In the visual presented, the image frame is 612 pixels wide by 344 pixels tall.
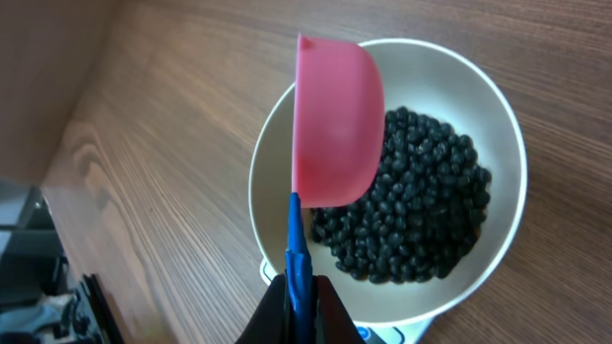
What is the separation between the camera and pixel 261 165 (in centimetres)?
23.7

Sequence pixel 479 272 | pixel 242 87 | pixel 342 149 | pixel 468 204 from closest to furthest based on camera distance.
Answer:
pixel 342 149 < pixel 479 272 < pixel 468 204 < pixel 242 87

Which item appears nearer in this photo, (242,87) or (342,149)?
(342,149)

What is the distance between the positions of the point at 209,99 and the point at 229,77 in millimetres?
44

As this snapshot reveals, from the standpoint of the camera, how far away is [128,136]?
56.6 cm

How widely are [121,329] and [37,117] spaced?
1.739 feet

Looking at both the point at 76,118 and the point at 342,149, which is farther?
the point at 76,118

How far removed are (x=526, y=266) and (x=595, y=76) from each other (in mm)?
136

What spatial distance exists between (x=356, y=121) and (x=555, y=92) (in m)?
0.19

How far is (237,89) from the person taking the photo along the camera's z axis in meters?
0.42

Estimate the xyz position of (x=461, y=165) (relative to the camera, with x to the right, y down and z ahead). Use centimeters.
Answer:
(9.9, -0.4, 20.4)

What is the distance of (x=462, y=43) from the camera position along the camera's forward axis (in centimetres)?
26.7

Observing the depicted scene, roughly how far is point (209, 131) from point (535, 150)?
36.5 cm

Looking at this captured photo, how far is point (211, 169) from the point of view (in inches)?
16.55

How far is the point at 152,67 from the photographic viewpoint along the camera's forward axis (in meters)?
0.56

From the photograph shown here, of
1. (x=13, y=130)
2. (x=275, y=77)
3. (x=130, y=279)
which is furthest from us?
(x=13, y=130)

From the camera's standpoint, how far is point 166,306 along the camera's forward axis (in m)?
0.42

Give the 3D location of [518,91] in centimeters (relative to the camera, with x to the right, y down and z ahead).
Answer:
(15.9, -6.0, 23.8)

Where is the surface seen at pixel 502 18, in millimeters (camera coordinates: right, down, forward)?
(156, -122, 253)

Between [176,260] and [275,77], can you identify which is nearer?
[275,77]

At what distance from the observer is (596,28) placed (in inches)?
8.61

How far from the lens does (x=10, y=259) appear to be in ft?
6.33

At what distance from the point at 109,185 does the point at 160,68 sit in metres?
0.23
